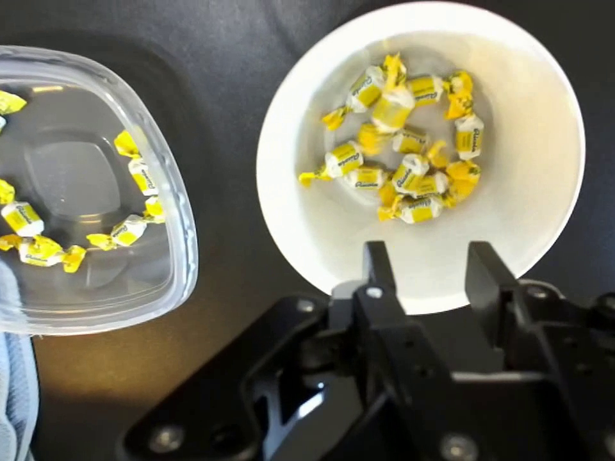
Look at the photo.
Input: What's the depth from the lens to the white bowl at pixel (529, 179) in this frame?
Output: ~0.248 meters
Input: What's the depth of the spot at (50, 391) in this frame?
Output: ~0.433 meters
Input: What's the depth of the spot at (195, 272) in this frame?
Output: ~0.349 meters
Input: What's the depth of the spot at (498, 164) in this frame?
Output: ~0.273 meters
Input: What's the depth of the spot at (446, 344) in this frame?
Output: ~0.377 meters
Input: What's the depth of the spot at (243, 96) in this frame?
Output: ~0.295 meters
